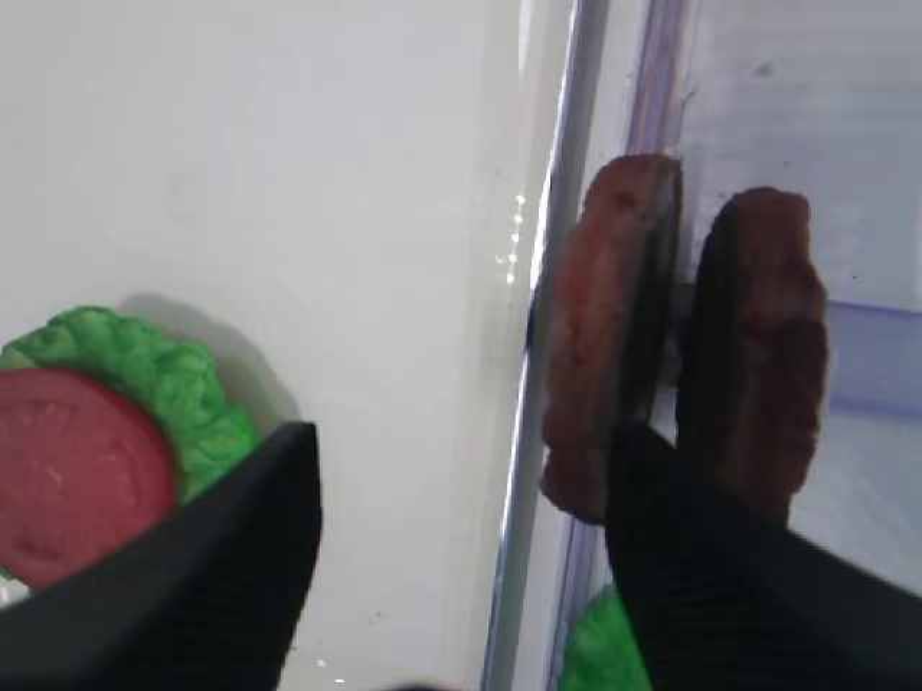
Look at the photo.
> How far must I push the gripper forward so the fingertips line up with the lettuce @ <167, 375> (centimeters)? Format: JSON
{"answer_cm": 11.1}
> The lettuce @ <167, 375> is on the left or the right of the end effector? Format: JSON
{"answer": "left"}
